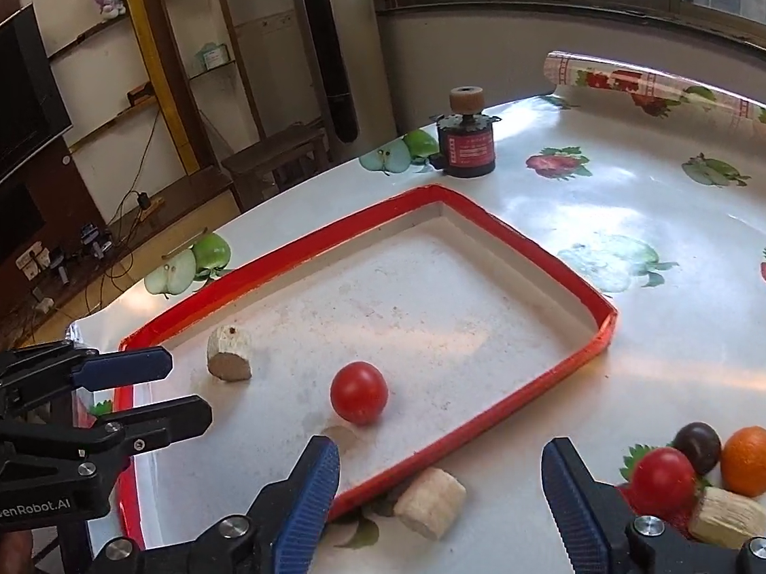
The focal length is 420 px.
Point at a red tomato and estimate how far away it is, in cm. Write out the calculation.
Location: (360, 395)
Edges: (346, 419), (372, 365)
Span in the image = sqrt((372 - 346)^2 + (419 - 365)^2) = 60 px
Real span ≈ 3.2 cm
Depth = focal length * real span / span in the image = 420 * 3.2 / 60 = 22.4 cm
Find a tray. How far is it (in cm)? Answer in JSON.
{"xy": [469, 318], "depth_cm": 27.0}
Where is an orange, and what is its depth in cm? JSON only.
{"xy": [750, 458], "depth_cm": 15.4}
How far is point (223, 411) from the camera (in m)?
0.241
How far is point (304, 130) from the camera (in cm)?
149.7
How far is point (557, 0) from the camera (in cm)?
113.7
